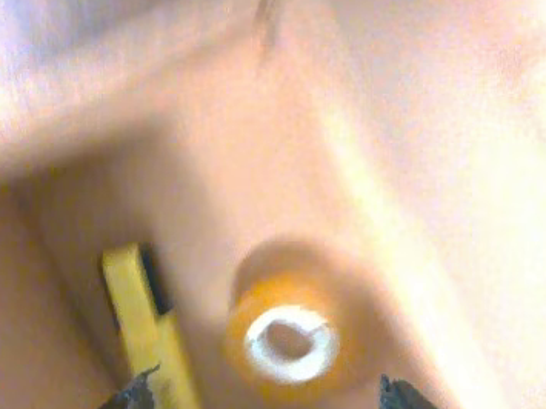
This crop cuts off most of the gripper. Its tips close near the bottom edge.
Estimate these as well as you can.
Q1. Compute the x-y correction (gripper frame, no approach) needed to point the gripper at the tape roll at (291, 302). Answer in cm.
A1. Right: 0.9 centimetres / down: 6.0 centimetres.

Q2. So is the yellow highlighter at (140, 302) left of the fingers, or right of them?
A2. Left.

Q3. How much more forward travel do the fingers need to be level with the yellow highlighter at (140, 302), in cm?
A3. 12.6 centimetres.

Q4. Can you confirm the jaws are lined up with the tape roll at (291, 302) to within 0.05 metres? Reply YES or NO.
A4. NO.

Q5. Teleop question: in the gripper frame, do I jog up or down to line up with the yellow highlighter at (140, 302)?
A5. Down.

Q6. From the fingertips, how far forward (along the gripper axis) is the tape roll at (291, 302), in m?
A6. 0.125 metres.

